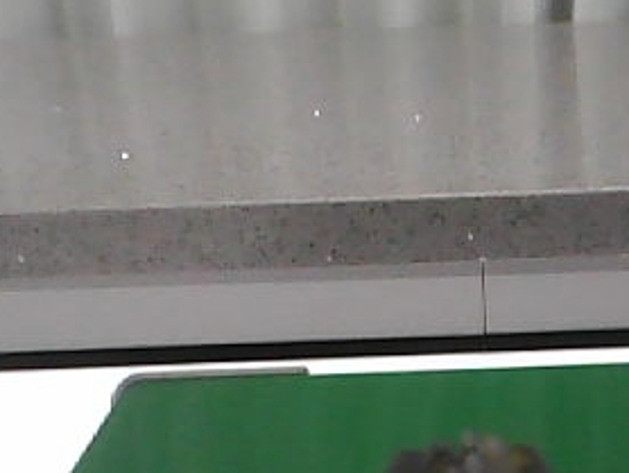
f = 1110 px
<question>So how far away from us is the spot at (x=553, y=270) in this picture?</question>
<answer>Around 61.1cm.</answer>
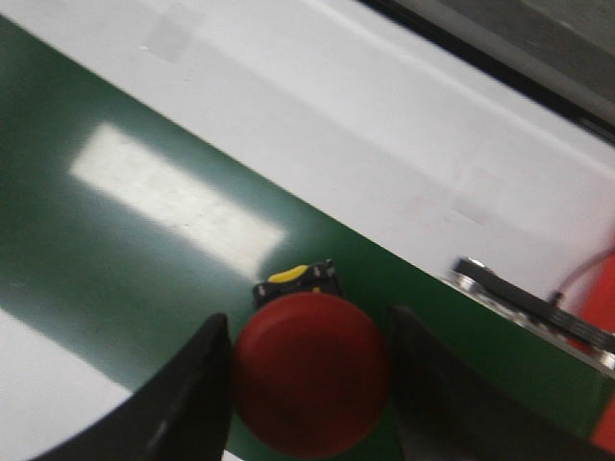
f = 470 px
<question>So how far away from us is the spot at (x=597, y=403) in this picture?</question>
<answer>Around 28.2cm.</answer>
